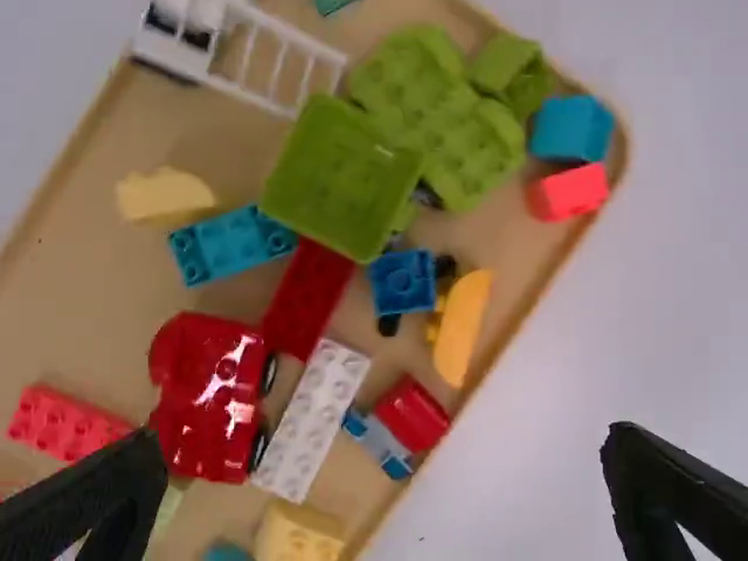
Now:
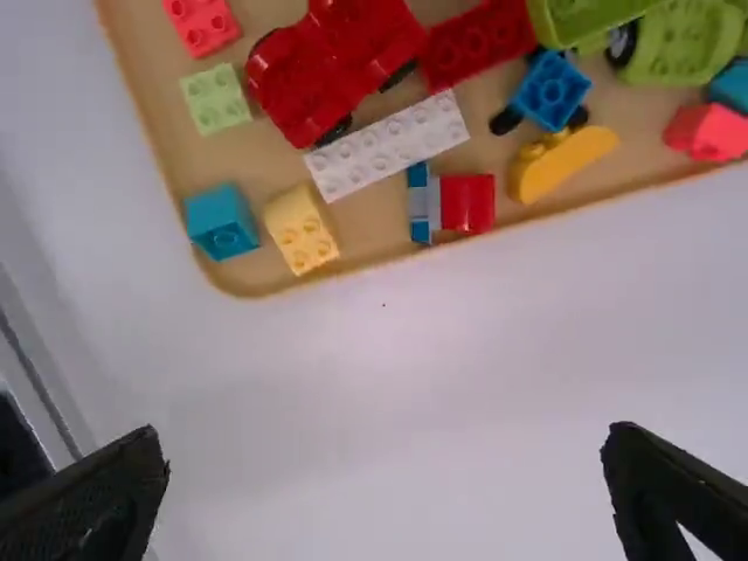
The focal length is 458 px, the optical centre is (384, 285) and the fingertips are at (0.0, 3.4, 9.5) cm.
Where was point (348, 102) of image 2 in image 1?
[246, 424]
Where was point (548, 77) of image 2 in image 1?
[388, 273]
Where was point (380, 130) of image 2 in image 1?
[293, 416]
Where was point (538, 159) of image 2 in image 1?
[436, 342]
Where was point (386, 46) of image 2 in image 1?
[237, 364]
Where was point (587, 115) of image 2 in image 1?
[452, 262]
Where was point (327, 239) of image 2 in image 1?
[321, 539]
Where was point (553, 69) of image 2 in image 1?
[386, 264]
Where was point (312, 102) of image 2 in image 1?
[218, 449]
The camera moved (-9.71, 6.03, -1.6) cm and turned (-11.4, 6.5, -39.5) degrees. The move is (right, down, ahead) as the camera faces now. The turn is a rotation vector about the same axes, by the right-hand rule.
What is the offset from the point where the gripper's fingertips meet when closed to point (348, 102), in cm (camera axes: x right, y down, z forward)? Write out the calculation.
Same point in image 1: (246, 424)
Lens distortion: small
With the camera's turn undone = (246, 424) rotated by (11.4, -6.5, 39.5) degrees = (165, 201)
Parallax in x = 165 - 348 = -183 px
Pixels from centre = 165 - 384 = -219 px
Depth = (focal length × move right - pixels from centre × move ahead) / parallax = (458 × (-9.71) - (-219) × (-1.6)) / (-183) = (-4447.18 - 350.4) / (-183) = -4797.58 / (-183) = 26.2 cm
Right of the camera = (x - centre x) × depth / focal length = (348 - 384) × 26.2 / 458 = -2.1 cm
Down from the camera = (y - centre y) × depth / focal length = (102 - 285) × 26.2 / 458 = -10.5 cm
From the fingertips = (right, down, depth) - fingertips = (-2.1, -10.5, 26.2) - (0.0, 3.4, 9.5) = (-2.1, -13.9, 16.7) cm
Between the fingers? no
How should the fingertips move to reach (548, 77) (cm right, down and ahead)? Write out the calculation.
Same point in image 1: (388, 273)
Lens distortion: small
With the camera's turn undone = (388, 273) rotated by (11.4, -6.5, 39.5) degrees = (377, 175)
Parallax in x = 377 - 548 = -171 px
Pixels from centre = 377 - 384 = -7 px
Depth = (focal length × move right - pixels from centre × move ahead) / parallax = (458 × (-9.71) - (-7) × (-1.6)) / (-171) = (-4447.18 - 11.2) / (-171) = -4458.38 / (-171) = 26.1 cm
Right of the camera ≈ 9.5 cm
Down from the camera ≈ -11.9 cm
From the fingertips = (right, down, depth) - fingertips = (9.5, -11.9, 26.1) - (0.0, 3.4, 9.5) = (9.5, -15.3, 16.6) cm
Between the fingers? no
